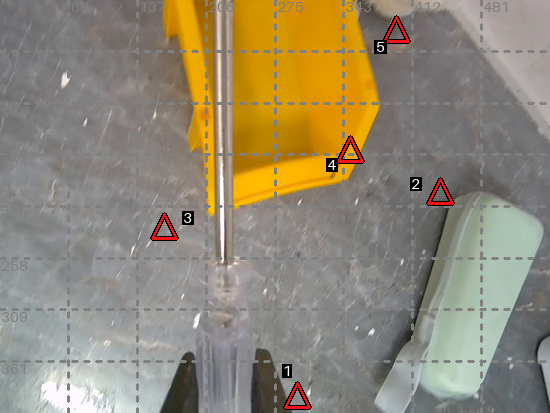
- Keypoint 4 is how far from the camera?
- 23.5 centimetres
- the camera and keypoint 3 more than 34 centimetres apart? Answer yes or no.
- no
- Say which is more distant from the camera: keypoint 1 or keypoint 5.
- keypoint 5
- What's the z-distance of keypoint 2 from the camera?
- 33.0 centimetres
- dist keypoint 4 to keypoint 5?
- 16.5 centimetres
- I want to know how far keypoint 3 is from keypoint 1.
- 17.7 centimetres
